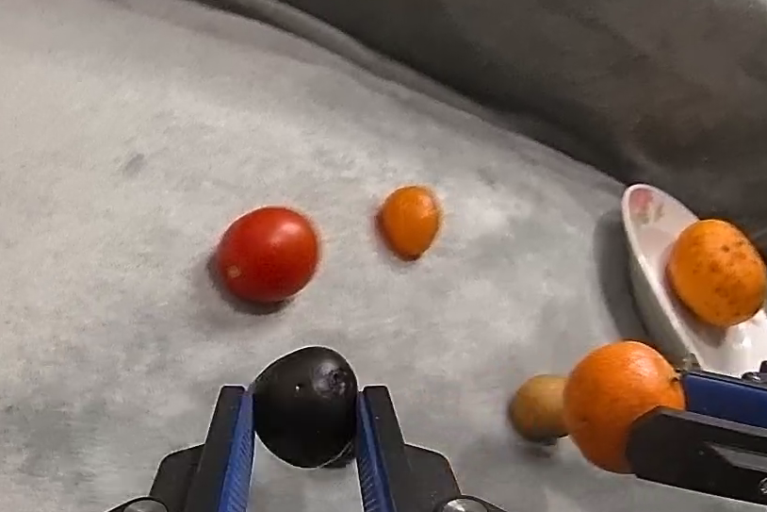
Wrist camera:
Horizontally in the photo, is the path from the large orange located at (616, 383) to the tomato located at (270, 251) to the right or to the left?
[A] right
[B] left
[B]
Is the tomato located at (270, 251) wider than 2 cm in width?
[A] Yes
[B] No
[A]
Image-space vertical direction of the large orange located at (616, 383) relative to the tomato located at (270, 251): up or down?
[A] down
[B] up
[A]
